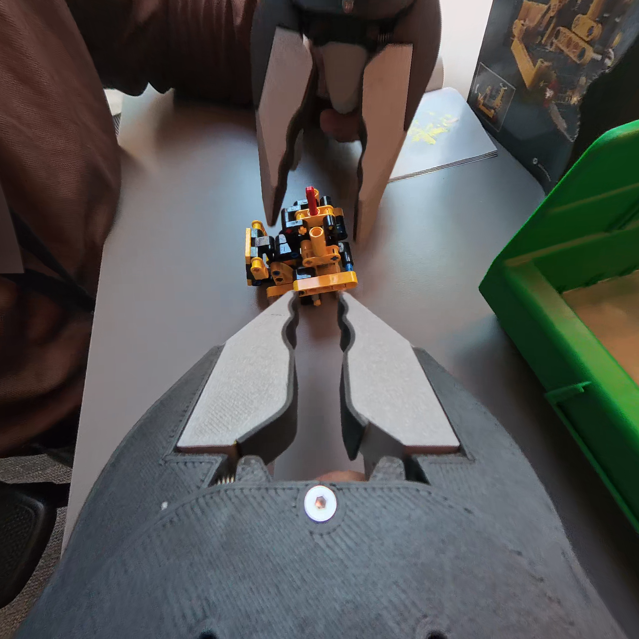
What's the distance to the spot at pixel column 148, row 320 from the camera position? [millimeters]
206 millimeters.

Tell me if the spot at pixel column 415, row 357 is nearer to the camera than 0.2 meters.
Yes.

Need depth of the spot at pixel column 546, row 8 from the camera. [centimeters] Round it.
17 centimeters.

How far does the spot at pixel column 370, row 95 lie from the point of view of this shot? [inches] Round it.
6 inches.

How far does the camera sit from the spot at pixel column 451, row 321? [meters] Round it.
0.17 meters.

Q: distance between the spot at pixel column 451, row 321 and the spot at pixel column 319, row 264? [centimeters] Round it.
9 centimeters.

